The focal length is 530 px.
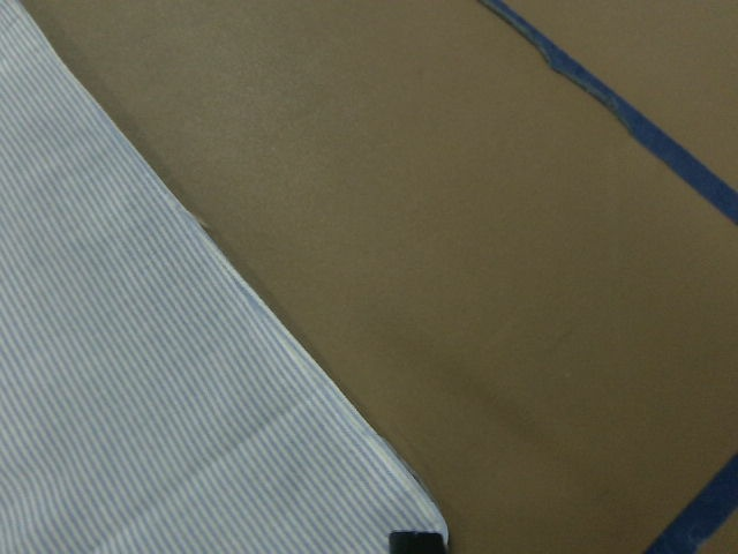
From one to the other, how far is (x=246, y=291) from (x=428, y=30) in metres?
0.130

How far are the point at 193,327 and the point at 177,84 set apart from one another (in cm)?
10.3

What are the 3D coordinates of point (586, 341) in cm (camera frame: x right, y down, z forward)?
(7.2, 2.2, 17.8)

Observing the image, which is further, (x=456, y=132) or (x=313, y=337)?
(x=456, y=132)

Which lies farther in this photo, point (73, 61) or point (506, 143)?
point (73, 61)

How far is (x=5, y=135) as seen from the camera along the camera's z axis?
21.3 cm

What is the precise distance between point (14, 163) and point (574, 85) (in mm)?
222

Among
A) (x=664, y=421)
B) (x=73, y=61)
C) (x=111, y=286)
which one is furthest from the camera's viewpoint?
(x=73, y=61)

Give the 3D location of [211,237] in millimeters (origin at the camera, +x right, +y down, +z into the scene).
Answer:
(-59, -14, 197)

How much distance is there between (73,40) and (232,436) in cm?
18.2

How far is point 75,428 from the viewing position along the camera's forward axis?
17.5 cm

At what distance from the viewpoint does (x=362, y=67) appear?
21.6cm

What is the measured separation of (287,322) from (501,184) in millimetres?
93

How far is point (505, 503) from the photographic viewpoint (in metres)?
0.164

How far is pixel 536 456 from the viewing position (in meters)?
0.168

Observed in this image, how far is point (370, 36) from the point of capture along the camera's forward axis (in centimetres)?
22.1

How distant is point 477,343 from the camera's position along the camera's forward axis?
0.589ft

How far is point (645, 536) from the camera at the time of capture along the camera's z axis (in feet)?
0.523

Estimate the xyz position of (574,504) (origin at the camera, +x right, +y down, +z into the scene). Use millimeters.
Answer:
(63, 70, 163)

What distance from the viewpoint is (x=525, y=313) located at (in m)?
0.182

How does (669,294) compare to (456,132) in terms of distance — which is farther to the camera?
(456,132)

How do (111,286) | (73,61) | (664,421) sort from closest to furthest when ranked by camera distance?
(664,421)
(111,286)
(73,61)

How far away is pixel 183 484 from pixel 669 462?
0.499ft
